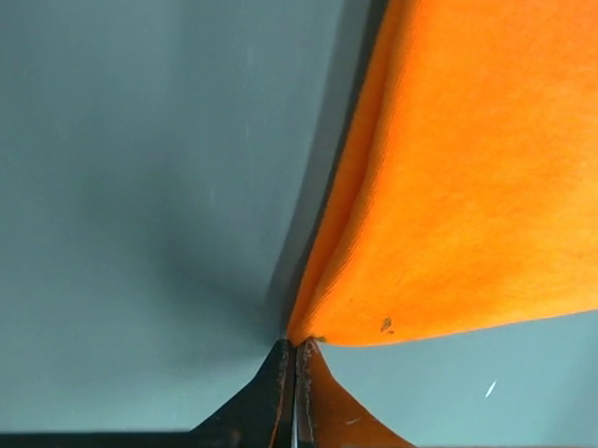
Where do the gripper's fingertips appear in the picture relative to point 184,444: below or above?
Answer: Above.
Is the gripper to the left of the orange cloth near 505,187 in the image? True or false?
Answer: True.
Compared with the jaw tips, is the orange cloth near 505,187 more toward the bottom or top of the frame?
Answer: Top.
